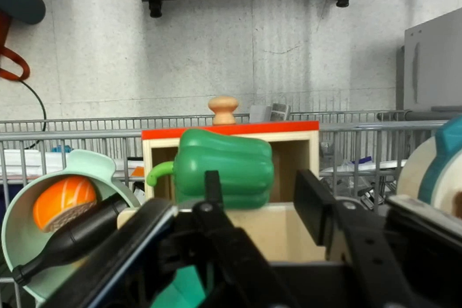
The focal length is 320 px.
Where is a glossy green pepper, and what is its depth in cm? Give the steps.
Location: (233, 155)
Edge pixels: (161, 163), (273, 176)
Size in pixels = √((273 - 161)² + (176 - 163)²) = 113 px
Physical size ≈ 6.6 cm
Distance = focal length · physical size / size in pixels = 320 · 6.6 / 113 = 18.7 cm
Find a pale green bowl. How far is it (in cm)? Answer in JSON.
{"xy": [18, 228], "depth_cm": 27.7}
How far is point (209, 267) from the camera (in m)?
0.105
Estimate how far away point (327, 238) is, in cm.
13.5
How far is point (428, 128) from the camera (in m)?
0.292
